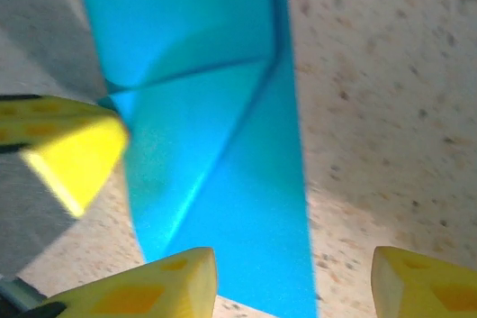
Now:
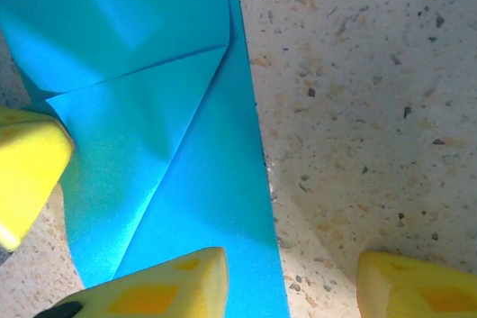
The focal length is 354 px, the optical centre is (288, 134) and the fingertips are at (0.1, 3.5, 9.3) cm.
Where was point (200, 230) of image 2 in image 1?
[243, 211]
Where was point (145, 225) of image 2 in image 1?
[197, 205]
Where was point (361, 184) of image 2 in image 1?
[382, 174]
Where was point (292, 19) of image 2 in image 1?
[331, 35]
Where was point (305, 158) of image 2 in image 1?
[336, 150]
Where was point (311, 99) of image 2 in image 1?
[344, 101]
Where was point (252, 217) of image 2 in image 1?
[288, 201]
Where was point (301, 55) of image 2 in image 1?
[337, 64]
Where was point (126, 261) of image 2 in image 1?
[178, 238]
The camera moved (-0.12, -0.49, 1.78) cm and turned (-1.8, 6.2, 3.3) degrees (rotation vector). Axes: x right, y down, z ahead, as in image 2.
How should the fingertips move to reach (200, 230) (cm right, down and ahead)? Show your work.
Same point in image 1: (243, 211)
Lens distortion: small
With the camera's turn undone = (243, 211) rotated by (1.8, -6.2, -3.3) degrees = (208, 204)
Disparity in y = 204 - 230 = -26 px
Pixels from centre = 204 - 134 = 70 px
Depth = (focal length * move down - pixels from centre * move ahead) / disparity = (354 * (-0.49) - 70 * 1.78) / (-26) = (-173.46 - 124.6) / (-26) = -298.06 / (-26) = 11.5 cm
Right of the camera = (x - centre x) * depth / focal length = (200 - 288) * 11.5 / 354 = -2.9 cm
Down from the camera = (y - centre y) * depth / focal length = (230 - 134) * 11.5 / 354 = 3.1 cm
From the fingertips = (right, down, depth) - fingertips = (-2.9, 3.1, 11.5) - (0.1, 3.5, 9.3) = (-3.0, -0.4, 2.2) cm
Would the fingertips close on that exact spot? no
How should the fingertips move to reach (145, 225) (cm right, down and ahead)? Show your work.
Same point in image 1: (197, 205)
Lens distortion: small
With the camera's turn undone = (197, 205) rotated by (1.8, -6.2, -3.3) degrees = (160, 202)
Disparity in y = 202 - 225 = -23 px
Pixels from centre = 202 - 134 = 68 px
Depth = (focal length * move down - pixels from centre * move ahead) / disparity = (354 * (-0.49) - 68 * 1.78) / (-23) = (-173.46 - 121.04) / (-23) = -294.5 / (-23) = 12.8 cm
Right of the camera = (x - centre x) * depth / focal length = (145 - 288) * 12.8 / 354 = -5.2 cm
Down from the camera = (y - centre y) * depth / focal length = (225 - 134) * 12.8 / 354 = 3.3 cm
From the fingertips = (right, down, depth) - fingertips = (-5.2, 3.3, 12.8) - (0.1, 3.5, 9.3) = (-5.3, -0.2, 3.5) cm
Would the fingertips close on that exact spot? no
